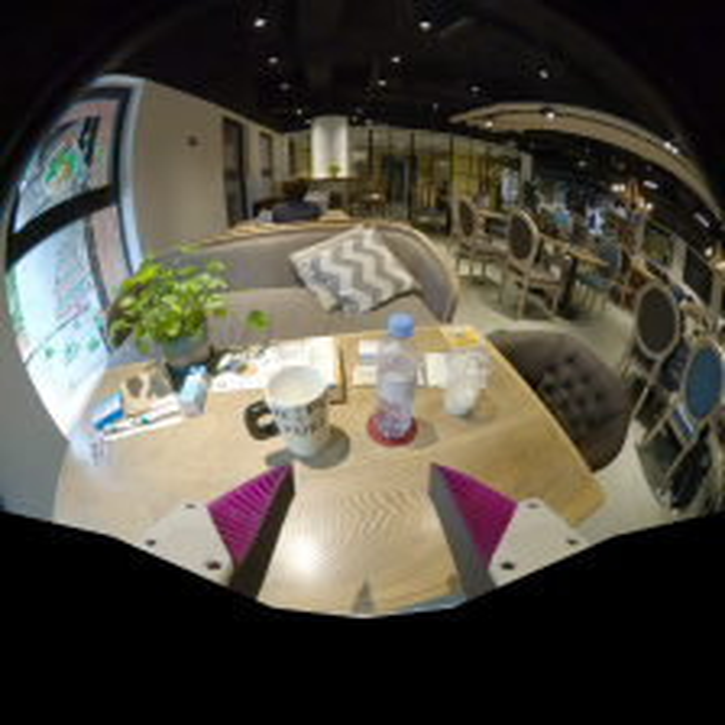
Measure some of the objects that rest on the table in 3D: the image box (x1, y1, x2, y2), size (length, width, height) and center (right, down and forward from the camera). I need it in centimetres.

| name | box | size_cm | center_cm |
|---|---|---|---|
| white mug | [246, 366, 330, 456] | [11.8, 9.1, 12.9] | [-11.1, 8.3, 42.9] |

